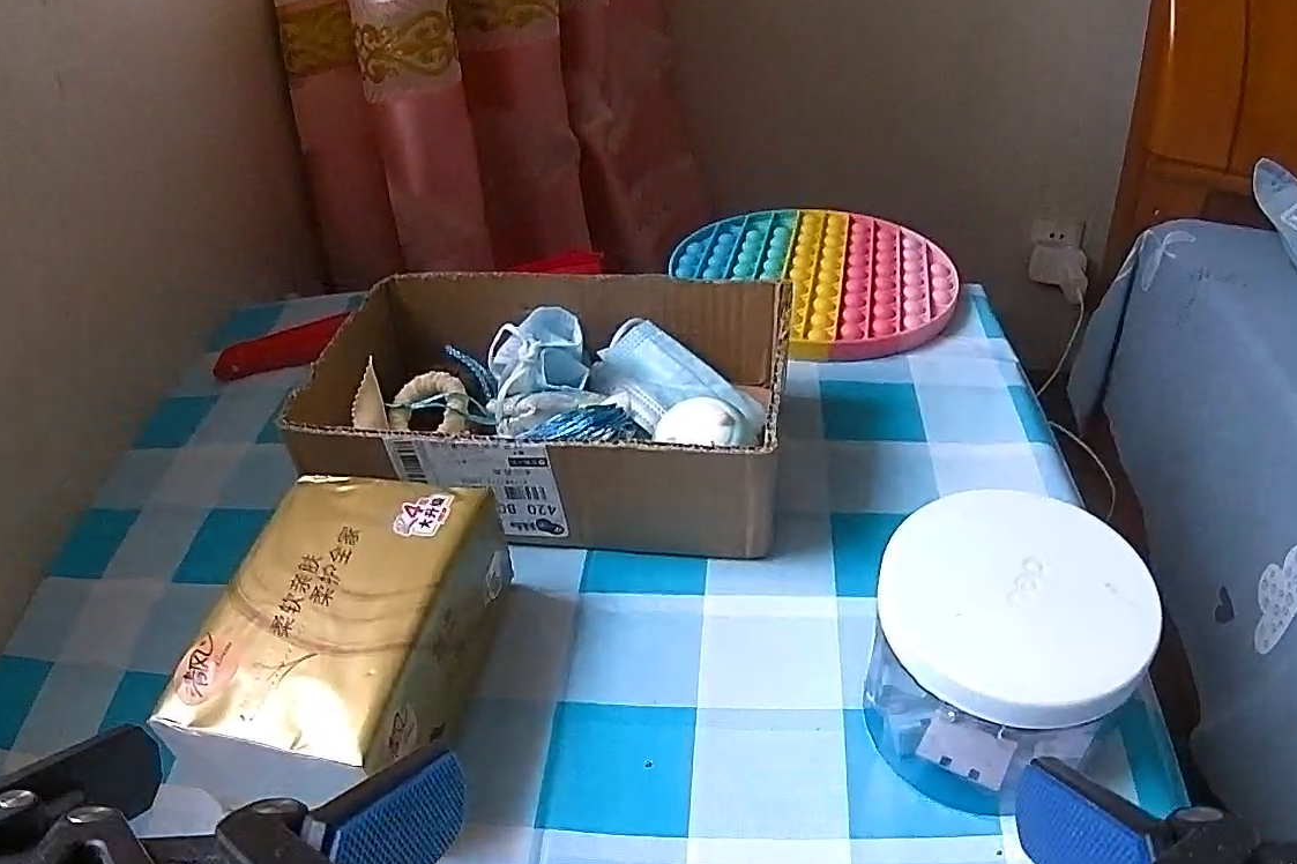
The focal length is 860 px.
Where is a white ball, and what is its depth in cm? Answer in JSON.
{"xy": [705, 423], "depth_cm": 36.3}
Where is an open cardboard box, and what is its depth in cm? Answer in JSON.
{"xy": [647, 490], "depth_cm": 35.1}
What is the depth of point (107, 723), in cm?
30.5
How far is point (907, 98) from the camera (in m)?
1.050
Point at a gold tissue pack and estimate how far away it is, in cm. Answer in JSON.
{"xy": [335, 623], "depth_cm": 27.2}
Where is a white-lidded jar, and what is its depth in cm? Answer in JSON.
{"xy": [1016, 623], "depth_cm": 26.3}
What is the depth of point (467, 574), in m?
0.311
